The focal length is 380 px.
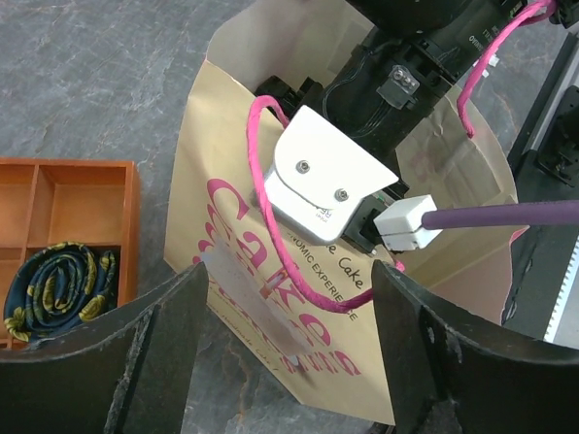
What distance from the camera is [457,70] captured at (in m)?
0.20

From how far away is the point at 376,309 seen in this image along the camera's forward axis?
0.15 metres

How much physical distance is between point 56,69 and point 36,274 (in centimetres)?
27.9

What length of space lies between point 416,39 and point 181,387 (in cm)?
18.4

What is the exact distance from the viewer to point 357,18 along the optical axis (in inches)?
10.13

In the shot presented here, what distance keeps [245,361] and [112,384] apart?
0.34 metres

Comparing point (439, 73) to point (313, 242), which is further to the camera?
point (439, 73)

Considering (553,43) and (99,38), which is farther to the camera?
(553,43)

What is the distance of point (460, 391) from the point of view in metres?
0.07

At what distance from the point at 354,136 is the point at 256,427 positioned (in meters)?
0.30

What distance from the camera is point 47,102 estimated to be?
450mm

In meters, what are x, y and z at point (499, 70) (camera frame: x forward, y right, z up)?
(0.627, 0.349, 0.243)

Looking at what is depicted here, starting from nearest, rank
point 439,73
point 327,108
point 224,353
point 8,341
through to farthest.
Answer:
point 439,73, point 327,108, point 8,341, point 224,353

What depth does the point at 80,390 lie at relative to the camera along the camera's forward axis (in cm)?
6.1

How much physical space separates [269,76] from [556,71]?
0.64 metres

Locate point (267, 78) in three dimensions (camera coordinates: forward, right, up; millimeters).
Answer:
(268, -15, 97)

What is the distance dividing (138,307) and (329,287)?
99mm

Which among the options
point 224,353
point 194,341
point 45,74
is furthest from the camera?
point 45,74

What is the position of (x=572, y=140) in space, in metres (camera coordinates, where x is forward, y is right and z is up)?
(0.574, 0.434, 0.118)

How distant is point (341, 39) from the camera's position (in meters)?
0.27

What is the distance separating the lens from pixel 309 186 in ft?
0.51

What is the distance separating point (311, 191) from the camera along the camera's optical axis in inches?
6.04

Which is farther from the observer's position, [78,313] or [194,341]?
[78,313]
